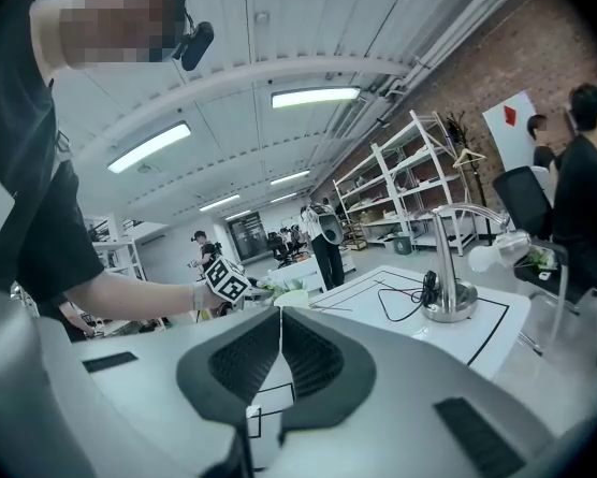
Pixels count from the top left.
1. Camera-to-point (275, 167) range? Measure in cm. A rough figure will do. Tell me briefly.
Close to 419 cm.
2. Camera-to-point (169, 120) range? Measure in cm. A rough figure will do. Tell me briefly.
Close to 134 cm.
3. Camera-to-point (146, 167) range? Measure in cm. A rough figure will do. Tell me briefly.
Close to 150 cm.
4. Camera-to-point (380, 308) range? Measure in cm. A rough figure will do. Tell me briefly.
Close to 45 cm.
